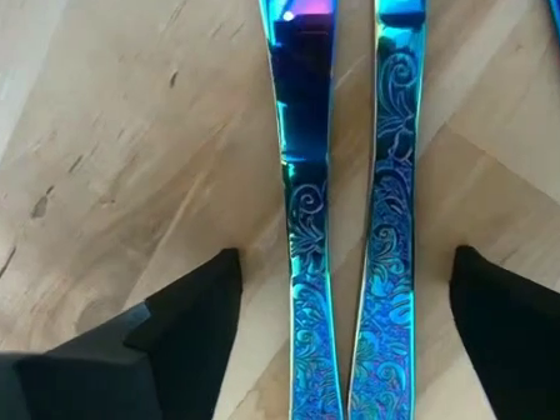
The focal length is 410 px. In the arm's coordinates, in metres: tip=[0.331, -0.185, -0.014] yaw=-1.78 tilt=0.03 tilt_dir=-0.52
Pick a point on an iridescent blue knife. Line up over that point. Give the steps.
Iridescent blue knife: at (383, 371)
Where the gripper would land: (347, 269)
Error right in the image ≈ 0.010 m
Error up in the image ≈ -0.027 m
Image right, in the arm's axes = (cos(yaw), sin(yaw)) = (cos(-1.78), sin(-1.78)) = (-0.208, -0.978)
Image up, in the arm's axes = (-sin(yaw), cos(yaw)) = (0.978, -0.208)
Move = error right × image right + error up × image up = 0.010 × (-0.208, -0.978) + (-0.027) × (0.978, -0.208) = (-0.028, -0.004) m
Goal = tip + move = (0.331, -0.185) + (-0.028, -0.004) = (0.303, -0.189) m
Length of the move = √((-0.028)² + (-0.004)²) = 0.028 m
Already lined up (within 0.02 m)? 0.028 ≥ 0.02, so no
